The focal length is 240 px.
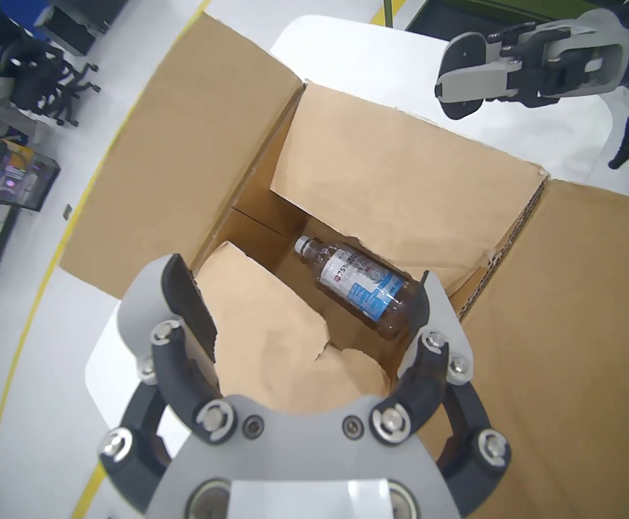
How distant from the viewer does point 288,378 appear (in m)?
0.206

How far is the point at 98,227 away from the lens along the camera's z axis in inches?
9.06

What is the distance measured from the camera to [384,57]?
38.8 cm

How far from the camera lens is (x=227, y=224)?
0.263 metres

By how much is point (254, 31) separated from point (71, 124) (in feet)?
6.447

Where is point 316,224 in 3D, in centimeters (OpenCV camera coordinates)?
(1.7, -6.2, 38.4)

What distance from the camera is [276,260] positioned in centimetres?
38.9

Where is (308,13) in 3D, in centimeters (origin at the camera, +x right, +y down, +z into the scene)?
(1.8, -147.2, 128.7)

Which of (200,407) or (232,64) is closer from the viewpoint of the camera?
(200,407)

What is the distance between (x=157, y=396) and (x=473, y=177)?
9.14 inches

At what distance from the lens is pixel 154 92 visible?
0.221 meters

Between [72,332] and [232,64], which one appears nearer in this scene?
[232,64]

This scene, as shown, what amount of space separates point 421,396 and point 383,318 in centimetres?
22.3

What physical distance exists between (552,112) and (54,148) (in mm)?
3530

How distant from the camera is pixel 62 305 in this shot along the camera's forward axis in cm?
166.9

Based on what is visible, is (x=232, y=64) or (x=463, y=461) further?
(x=232, y=64)

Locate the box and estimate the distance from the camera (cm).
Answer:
(393, 162), 20.7 cm

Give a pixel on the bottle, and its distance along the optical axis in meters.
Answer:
(356, 291), 0.287 meters

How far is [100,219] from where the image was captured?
0.229 m
